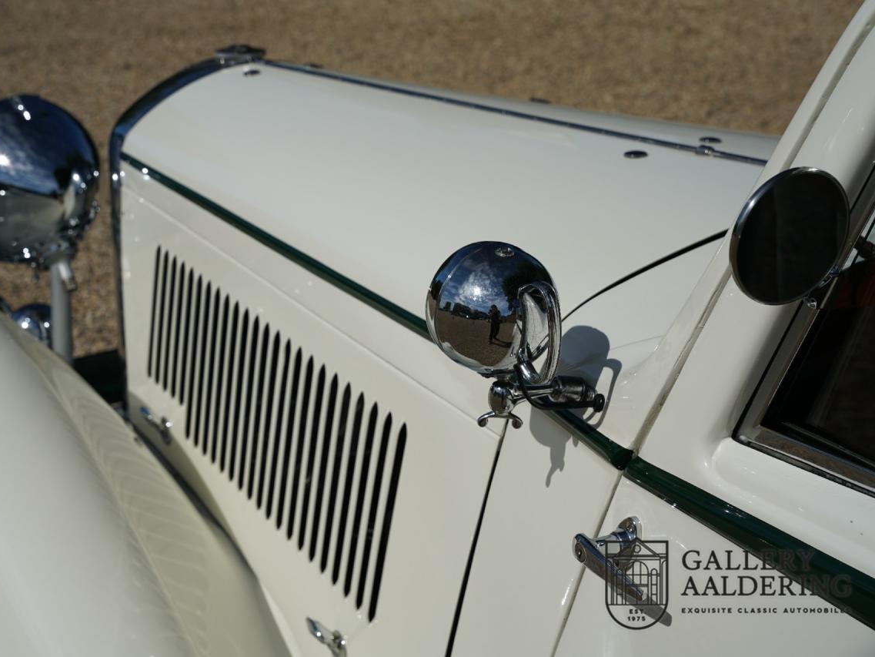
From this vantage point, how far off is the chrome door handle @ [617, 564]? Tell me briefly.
Maybe 122 cm.
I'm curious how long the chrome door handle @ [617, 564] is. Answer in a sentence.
I make the chrome door handle @ [617, 564] about 10 cm.
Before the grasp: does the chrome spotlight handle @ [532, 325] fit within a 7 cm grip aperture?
yes
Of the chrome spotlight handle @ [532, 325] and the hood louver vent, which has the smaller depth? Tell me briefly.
Looks like the chrome spotlight handle.
